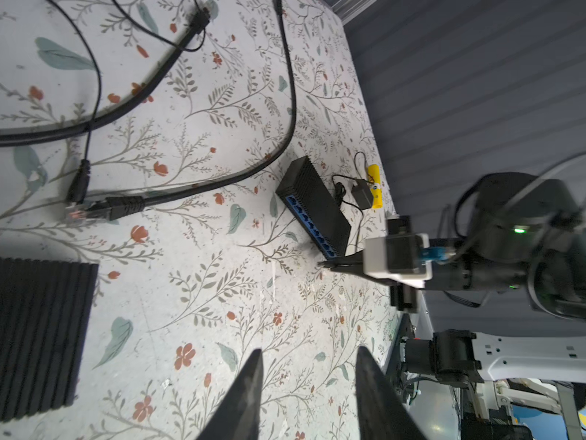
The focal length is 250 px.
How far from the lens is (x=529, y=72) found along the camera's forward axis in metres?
0.505

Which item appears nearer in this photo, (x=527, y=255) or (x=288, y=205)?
(x=527, y=255)

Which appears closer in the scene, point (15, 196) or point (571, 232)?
point (15, 196)

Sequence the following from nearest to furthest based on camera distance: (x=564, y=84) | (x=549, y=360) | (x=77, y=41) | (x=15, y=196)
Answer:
1. (x=15, y=196)
2. (x=77, y=41)
3. (x=549, y=360)
4. (x=564, y=84)

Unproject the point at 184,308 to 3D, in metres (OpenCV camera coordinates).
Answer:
(-0.086, 0.066, 0.205)

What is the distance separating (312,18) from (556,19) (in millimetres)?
495

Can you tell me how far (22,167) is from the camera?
0.152m

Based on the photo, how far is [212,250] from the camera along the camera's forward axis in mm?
233

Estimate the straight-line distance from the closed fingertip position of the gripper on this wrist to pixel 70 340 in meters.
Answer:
0.123

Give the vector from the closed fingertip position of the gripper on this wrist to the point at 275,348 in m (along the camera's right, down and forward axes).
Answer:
(-0.023, 0.078, 0.175)

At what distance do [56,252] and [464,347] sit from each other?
568mm

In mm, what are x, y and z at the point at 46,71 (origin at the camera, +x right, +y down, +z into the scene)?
(-156, -88, 168)

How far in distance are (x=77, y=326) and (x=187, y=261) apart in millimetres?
85

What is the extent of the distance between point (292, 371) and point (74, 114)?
29.0 cm

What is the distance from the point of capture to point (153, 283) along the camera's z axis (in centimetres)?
19.1

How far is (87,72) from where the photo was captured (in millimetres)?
185

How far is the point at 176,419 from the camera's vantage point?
0.185 m

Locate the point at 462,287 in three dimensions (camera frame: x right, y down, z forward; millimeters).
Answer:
(186, 69, 259)

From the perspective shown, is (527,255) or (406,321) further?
(406,321)

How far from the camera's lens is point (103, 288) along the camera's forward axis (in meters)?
0.169

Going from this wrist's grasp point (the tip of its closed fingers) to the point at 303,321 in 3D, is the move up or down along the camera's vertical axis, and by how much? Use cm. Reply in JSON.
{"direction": "down", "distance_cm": 6.8}

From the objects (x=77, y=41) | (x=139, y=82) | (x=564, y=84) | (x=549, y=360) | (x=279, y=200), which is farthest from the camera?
(x=564, y=84)

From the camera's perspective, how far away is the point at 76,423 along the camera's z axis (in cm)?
14.8

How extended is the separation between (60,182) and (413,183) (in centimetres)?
73.8

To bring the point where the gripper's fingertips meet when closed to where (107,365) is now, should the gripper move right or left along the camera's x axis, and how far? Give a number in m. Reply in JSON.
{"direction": "left", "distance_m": 0.121}

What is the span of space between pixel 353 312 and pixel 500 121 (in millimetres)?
554

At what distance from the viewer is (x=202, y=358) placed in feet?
0.682
